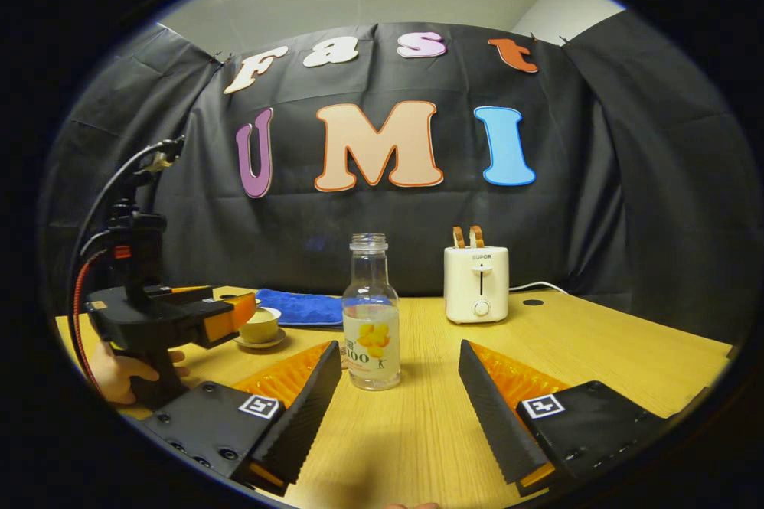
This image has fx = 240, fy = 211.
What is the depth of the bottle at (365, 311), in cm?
24.4
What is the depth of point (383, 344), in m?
0.227
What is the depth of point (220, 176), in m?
0.688
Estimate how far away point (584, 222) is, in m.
0.619
